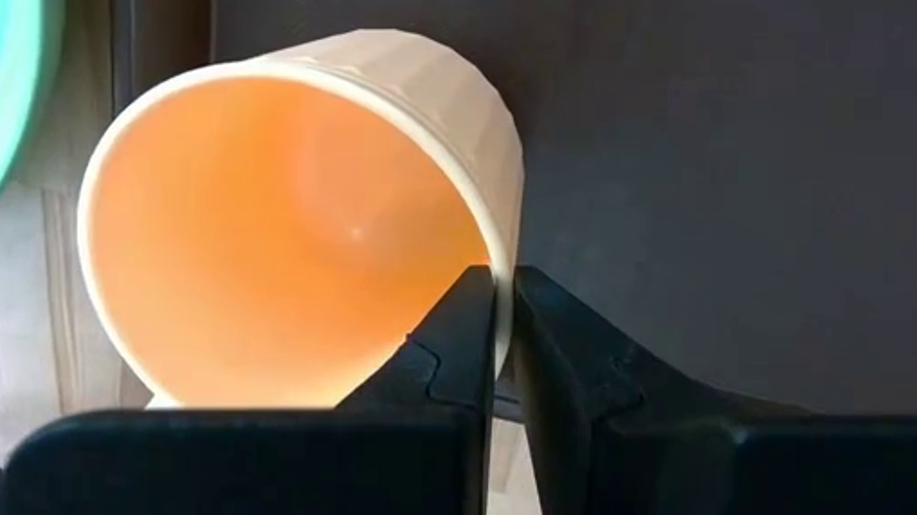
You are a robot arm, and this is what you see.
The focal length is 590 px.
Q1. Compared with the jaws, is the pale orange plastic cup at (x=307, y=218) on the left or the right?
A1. left

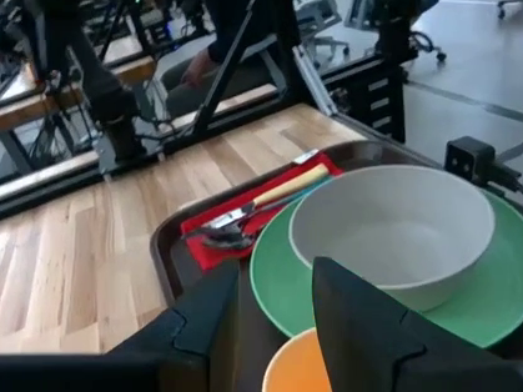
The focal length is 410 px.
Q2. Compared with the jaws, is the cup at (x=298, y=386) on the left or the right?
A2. right

